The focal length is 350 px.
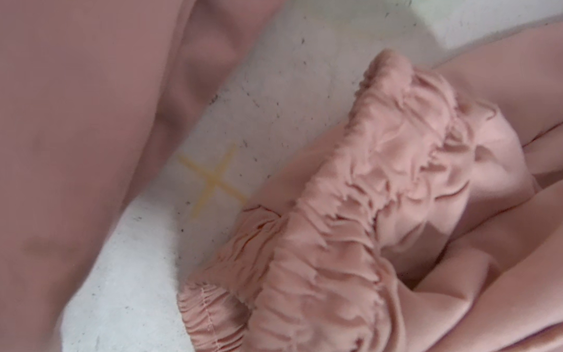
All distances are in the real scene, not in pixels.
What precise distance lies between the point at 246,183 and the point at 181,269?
42 mm

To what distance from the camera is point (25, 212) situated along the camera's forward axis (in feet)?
0.277

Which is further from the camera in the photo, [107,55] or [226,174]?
[226,174]

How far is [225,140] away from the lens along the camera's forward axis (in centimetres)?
14.2

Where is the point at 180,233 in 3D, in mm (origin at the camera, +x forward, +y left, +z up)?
(138, 40, -22)

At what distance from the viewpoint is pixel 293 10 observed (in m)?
0.148

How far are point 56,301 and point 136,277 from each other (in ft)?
0.152

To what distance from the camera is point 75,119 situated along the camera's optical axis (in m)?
0.088

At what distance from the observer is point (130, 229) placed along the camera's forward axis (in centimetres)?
12.9

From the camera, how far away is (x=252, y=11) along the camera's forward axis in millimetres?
124

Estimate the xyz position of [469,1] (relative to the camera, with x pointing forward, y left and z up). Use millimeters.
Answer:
(193, -96, 82)

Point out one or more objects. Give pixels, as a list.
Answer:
- waistband (325, 266)

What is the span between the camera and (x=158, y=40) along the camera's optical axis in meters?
0.097

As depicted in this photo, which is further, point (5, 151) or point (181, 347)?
point (181, 347)

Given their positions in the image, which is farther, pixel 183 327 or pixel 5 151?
pixel 183 327

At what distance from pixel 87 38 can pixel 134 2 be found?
0.048 ft

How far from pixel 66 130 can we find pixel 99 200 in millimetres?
18

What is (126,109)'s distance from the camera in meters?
0.093
